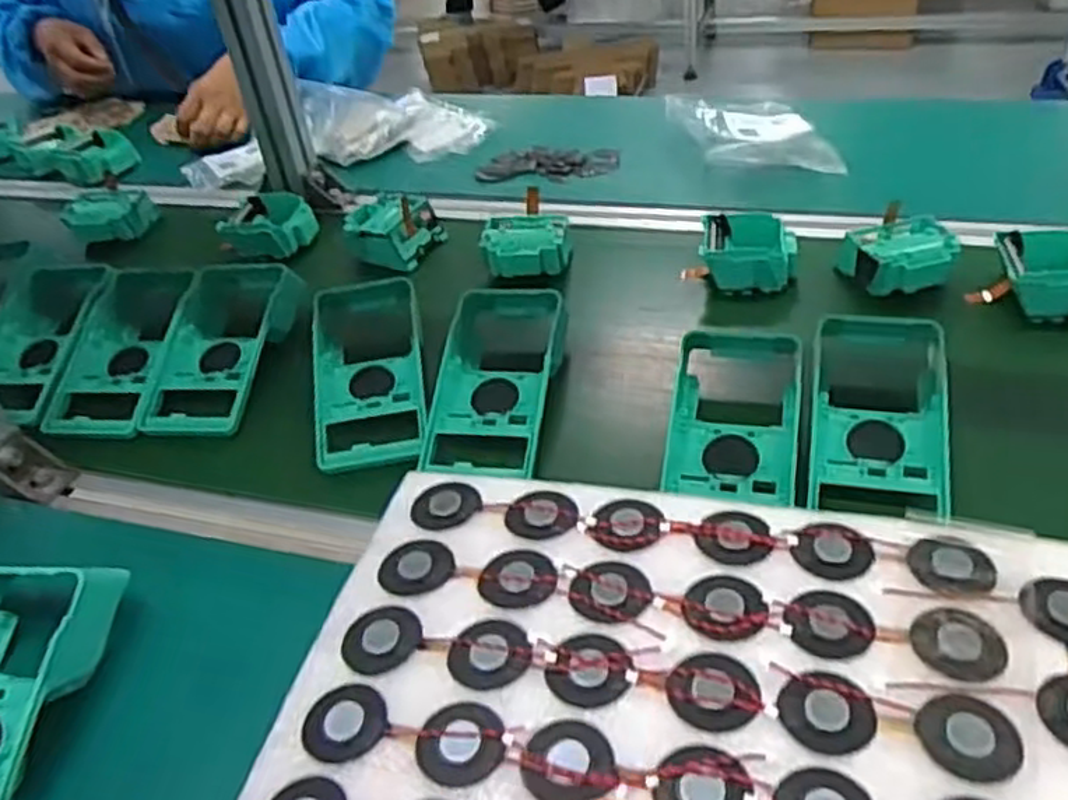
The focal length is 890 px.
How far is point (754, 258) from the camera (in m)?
0.763
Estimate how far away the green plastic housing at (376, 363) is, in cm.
69.2
